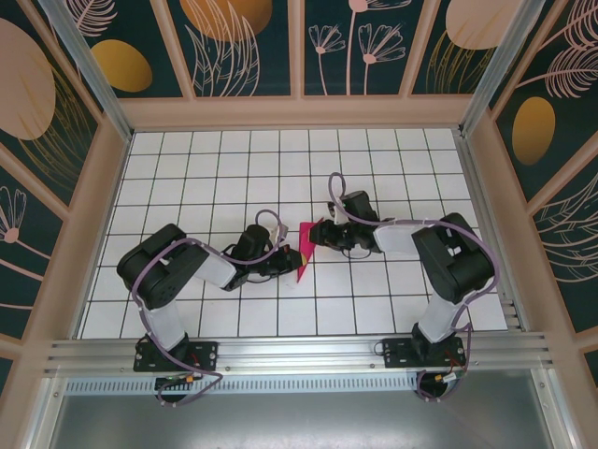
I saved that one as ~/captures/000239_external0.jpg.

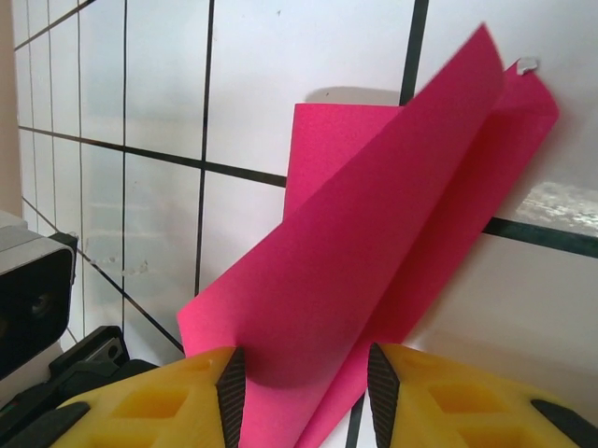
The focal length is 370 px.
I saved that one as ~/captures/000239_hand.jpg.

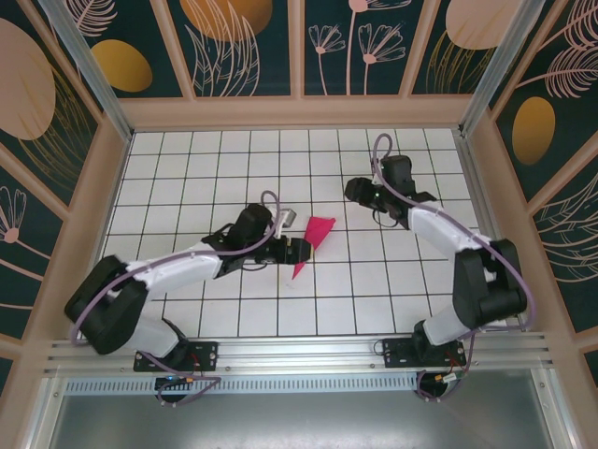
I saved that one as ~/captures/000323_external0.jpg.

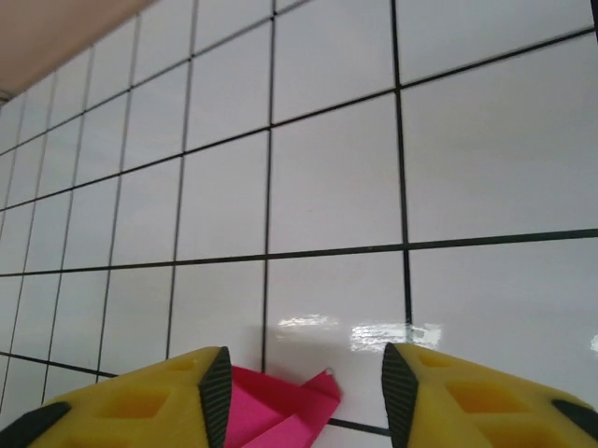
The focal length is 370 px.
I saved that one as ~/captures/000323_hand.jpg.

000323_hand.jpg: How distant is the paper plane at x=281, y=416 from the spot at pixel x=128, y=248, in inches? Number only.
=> 9.6
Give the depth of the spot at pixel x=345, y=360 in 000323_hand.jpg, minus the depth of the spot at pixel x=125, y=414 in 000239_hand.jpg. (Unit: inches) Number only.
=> 6.1
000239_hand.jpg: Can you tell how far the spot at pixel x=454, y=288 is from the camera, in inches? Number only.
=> 3.6
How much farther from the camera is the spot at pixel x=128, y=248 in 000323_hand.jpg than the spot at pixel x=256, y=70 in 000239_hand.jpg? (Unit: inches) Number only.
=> 8.7
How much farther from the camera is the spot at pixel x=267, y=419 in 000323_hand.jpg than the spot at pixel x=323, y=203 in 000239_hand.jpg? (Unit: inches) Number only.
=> 4.2
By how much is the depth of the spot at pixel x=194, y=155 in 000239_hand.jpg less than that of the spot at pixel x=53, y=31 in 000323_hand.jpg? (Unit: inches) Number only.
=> 13.1
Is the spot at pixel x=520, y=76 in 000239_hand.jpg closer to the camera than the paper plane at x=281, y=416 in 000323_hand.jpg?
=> yes
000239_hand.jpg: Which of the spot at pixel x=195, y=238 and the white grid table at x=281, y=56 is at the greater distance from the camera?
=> spot at pixel x=195, y=238
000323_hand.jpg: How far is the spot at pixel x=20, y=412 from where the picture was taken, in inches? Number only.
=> 16.4
